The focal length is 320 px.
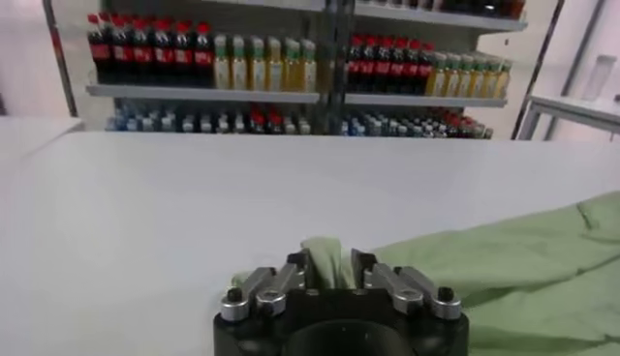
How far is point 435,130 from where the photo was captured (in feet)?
5.230

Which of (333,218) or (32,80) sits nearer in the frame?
(333,218)

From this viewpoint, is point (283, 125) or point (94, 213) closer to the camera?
point (94, 213)

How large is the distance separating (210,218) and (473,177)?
387 mm

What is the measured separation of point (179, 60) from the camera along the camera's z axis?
1.218 m

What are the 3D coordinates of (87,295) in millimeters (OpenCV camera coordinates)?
(-160, 81, 227)

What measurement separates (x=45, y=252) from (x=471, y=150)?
0.634 metres

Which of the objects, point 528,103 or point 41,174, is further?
point 528,103

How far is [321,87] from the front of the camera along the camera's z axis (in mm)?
1357

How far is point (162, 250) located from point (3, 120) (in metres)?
0.487

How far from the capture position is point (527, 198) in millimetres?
433

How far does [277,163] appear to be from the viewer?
468 millimetres

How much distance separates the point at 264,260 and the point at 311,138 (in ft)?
1.106

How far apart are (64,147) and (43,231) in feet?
0.735

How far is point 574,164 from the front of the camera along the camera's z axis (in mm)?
581

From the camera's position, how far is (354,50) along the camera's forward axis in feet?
4.423

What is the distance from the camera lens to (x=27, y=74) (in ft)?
5.652

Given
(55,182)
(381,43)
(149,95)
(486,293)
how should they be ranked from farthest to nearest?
(381,43) > (149,95) > (55,182) > (486,293)

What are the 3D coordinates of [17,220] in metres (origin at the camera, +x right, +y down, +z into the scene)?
(-0.274, 0.035, 0.297)

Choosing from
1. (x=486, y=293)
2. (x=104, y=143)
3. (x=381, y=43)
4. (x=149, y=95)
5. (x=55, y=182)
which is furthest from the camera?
(x=381, y=43)

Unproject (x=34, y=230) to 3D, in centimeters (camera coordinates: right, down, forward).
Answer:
(-24.8, 4.3, 28.5)

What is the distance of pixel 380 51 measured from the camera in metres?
1.383

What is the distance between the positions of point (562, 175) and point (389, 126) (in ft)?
3.388
